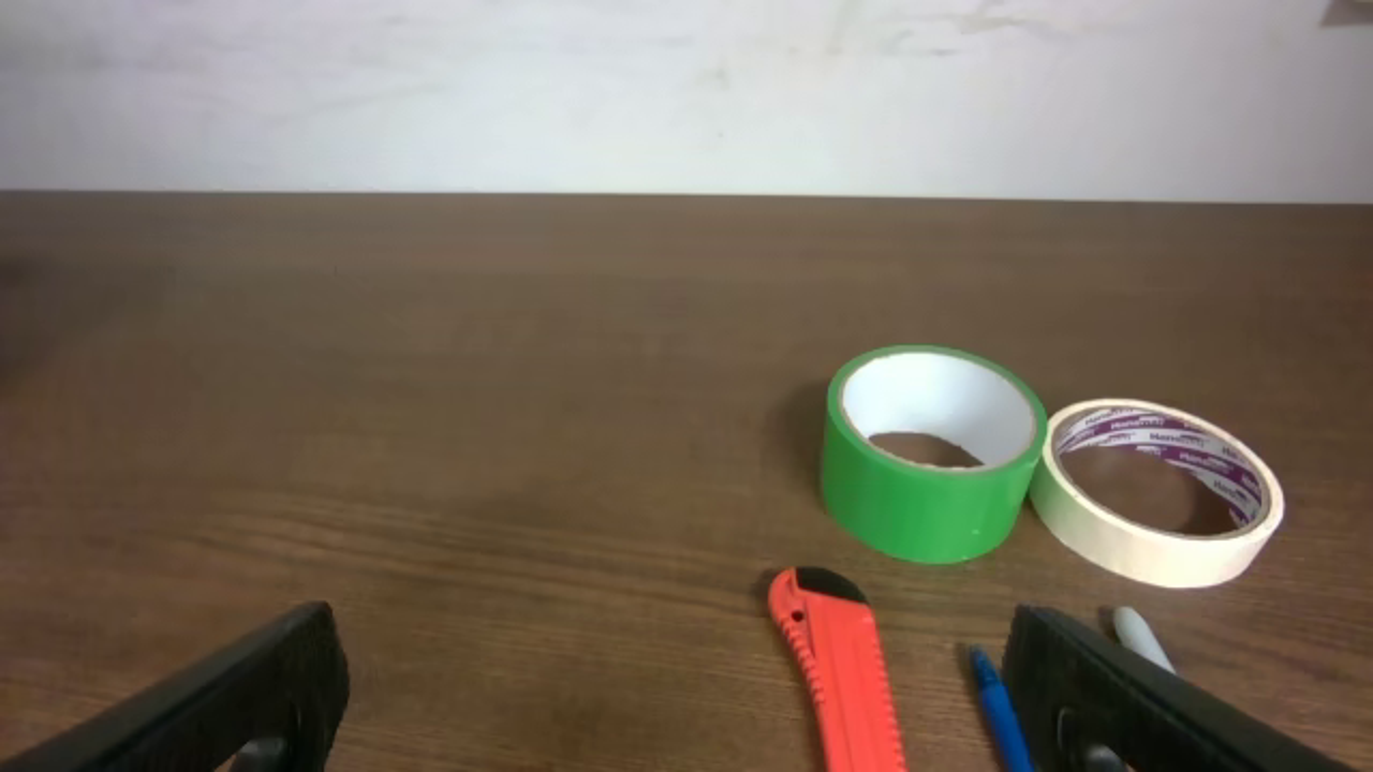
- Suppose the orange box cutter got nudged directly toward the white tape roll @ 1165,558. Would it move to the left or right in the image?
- right
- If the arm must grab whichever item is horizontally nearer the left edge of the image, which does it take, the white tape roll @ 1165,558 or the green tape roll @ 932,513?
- the green tape roll
